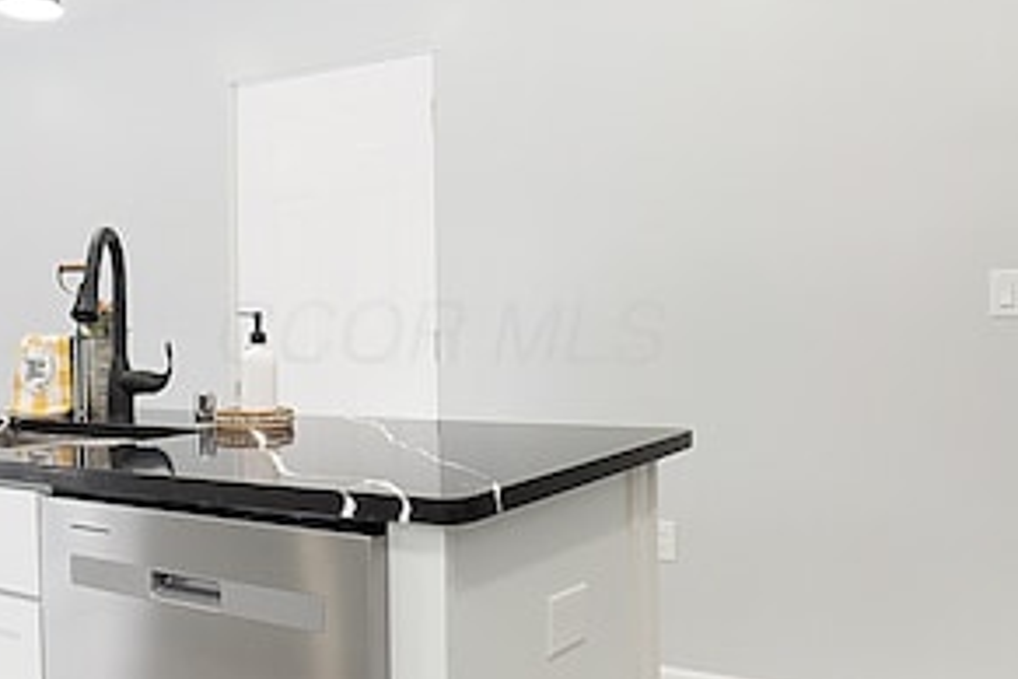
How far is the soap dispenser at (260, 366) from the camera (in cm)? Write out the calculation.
Endpoints: (258, 309), (258, 410)
Real size ≈ 18.6 cm
Apparent size = 410 - 309 = 101 px
Focal length ≈ 1080 px
Distance from the camera = focal length × real size / apparent size = 1080 × 18.6 / 101 = 198.9 cm
